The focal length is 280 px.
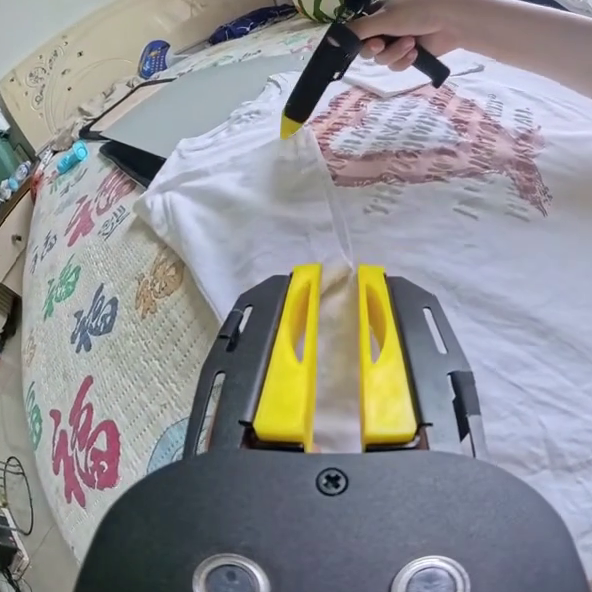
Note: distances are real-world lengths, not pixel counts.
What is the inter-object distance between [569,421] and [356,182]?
0.460m

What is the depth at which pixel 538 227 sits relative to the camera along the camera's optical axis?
0.298m

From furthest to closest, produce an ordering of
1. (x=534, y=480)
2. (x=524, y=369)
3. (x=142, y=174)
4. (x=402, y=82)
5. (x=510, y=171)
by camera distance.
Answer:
1. (x=142, y=174)
2. (x=402, y=82)
3. (x=510, y=171)
4. (x=524, y=369)
5. (x=534, y=480)

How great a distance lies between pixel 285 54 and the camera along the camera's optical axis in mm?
1128

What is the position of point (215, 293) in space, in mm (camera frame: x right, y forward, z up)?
(-129, 445, 2)

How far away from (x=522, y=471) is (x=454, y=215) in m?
0.342

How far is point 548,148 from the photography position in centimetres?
34.9

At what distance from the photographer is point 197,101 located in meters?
1.060

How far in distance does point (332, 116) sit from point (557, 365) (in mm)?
672

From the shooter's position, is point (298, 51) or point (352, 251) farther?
point (298, 51)

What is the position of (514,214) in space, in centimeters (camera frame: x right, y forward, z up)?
(32.0, 32.2, 11.4)

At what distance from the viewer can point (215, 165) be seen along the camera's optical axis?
63.1 centimetres

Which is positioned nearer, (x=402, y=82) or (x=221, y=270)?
(x=221, y=270)

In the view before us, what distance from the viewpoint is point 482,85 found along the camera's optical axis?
50.6 cm

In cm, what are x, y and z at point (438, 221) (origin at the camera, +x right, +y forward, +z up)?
(20.3, 36.0, 10.5)

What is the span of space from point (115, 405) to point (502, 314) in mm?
591

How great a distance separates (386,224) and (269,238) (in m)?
0.184

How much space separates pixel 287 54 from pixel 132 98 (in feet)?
5.736

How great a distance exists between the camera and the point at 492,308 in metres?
0.281

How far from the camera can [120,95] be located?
2104 mm

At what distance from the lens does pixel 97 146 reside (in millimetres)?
1435

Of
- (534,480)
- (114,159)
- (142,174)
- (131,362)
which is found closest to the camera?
(534,480)

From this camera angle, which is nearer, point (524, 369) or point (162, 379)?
point (524, 369)
